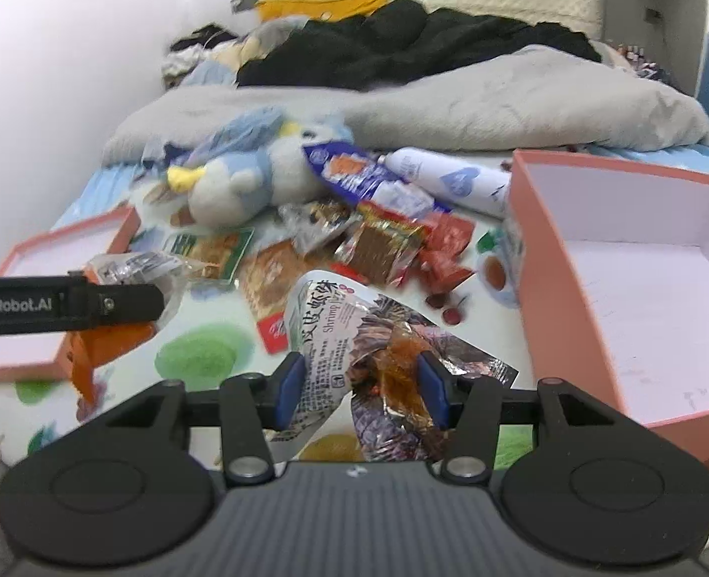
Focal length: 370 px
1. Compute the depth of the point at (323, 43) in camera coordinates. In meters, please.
about 0.655 meters
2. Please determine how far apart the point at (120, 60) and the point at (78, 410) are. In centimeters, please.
about 155.5 centimeters
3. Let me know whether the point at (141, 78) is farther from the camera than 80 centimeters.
yes
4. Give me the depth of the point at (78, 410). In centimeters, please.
about 29.0 centimeters
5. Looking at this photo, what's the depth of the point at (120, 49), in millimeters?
about 1101 millimeters
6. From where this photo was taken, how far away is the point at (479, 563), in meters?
about 0.037 meters
